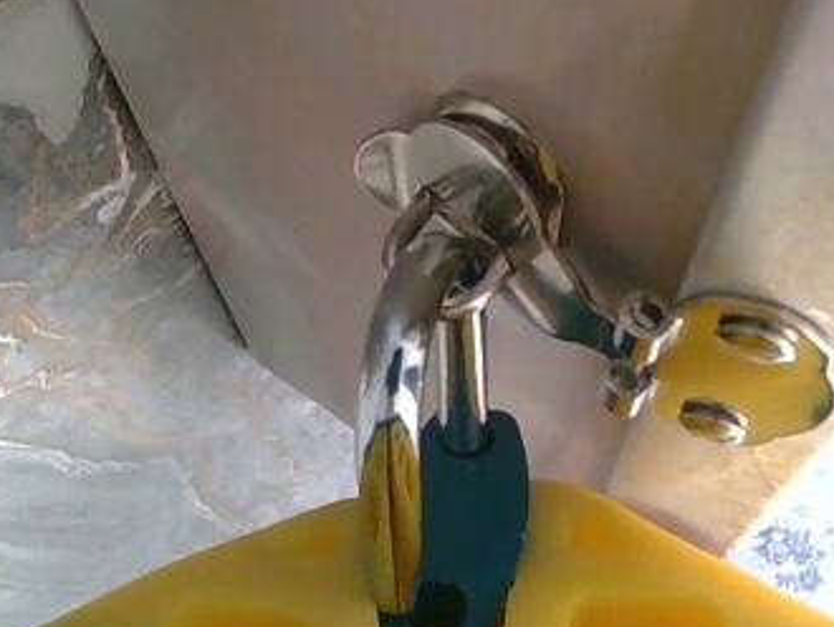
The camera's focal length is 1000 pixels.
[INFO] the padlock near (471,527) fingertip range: 21 mm
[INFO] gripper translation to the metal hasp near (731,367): 19 mm to the right, 32 mm up, 14 mm back
